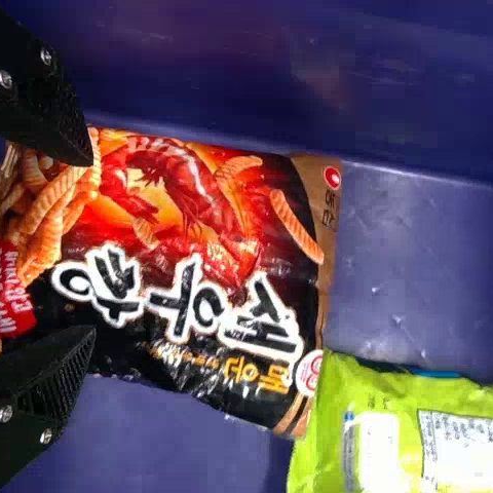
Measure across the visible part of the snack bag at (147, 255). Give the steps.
True size ≈ 13.7 cm
Edge pixels: (124, 378), (169, 139)
Size in the image = sqrt((169 - 124)^2 + (378 - 139)^2) = 243 px
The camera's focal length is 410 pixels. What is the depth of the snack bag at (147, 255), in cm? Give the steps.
Distance from the camera = focal length * true size / size in the image = 410 * 13.7 / 243 = 23.1 cm
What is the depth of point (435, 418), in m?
0.232
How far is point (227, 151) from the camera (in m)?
0.240
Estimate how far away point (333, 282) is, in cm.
27.5
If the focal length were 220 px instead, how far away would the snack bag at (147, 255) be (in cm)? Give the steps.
Distance from the camera = focal length * true size / size in the image = 220 * 13.7 / 243 = 12.4 cm
